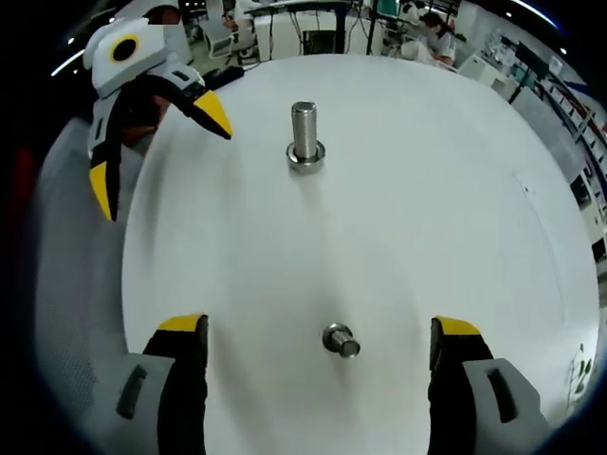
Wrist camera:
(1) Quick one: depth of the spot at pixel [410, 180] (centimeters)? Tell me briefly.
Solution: The spot at pixel [410, 180] sits 18.3 centimeters from the camera.
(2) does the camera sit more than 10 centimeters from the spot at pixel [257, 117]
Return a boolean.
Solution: true
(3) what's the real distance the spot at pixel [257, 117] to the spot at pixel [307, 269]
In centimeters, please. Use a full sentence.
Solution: The straight-line distance between the spot at pixel [257, 117] and the spot at pixel [307, 269] is 21.4 centimeters.
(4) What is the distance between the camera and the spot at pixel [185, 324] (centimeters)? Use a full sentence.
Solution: The spot at pixel [185, 324] appears at a camera distance of 7.7 centimeters.
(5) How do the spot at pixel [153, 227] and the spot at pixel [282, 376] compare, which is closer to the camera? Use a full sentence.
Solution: Of the spot at pixel [282, 376] and the spot at pixel [153, 227], the one nearer the lens is the spot at pixel [282, 376].
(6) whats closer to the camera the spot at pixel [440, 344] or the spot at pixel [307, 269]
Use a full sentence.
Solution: Weighing the spot at pixel [440, 344] against the spot at pixel [307, 269] for camera distance, the nearer is the spot at pixel [440, 344].
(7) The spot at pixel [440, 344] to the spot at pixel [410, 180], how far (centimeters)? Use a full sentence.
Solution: The spot at pixel [440, 344] and the spot at pixel [410, 180] are 16.3 centimeters apart.
